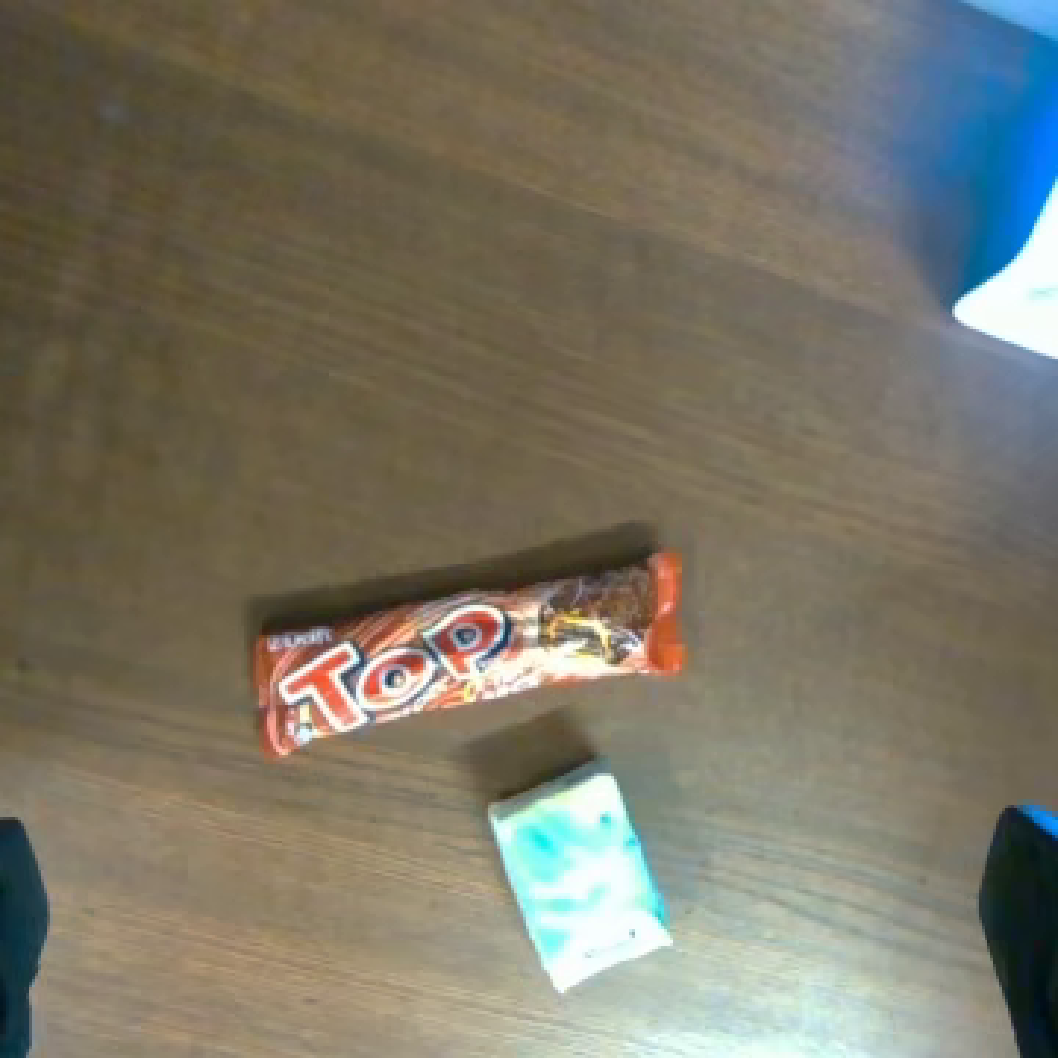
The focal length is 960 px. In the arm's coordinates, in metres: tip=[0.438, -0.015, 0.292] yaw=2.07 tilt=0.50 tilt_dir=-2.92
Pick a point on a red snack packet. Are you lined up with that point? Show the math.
Red snack packet: at (436, 656)
Where the gripper would land: (407, 633)
Offset right in the picture ≈ 0.011 m
Offset up in the picture ≈ -0.008 m
Picture right, in the arm's axes = (cos(yaw), sin(yaw)) = (cos(2.07), sin(2.07)) = (-0.479, 0.878)
Picture up, in the arm's axes = (-sin(yaw), cos(yaw)) = (-0.878, -0.479)
Move = offset right * picture right + offset up * picture up = 0.011 * (-0.479, 0.878) + (-0.008) * (-0.878, -0.479) = (0.002, 0.013) m
Target = tip + move = (0.438, -0.015) + (0.002, 0.013) = (0.440, -0.002) m
Distance to move = sqrt(0.002^2 + 0.013^2) = 0.013 m
Lined up (within 0.02 m)? 0.013 < 0.02, so yes
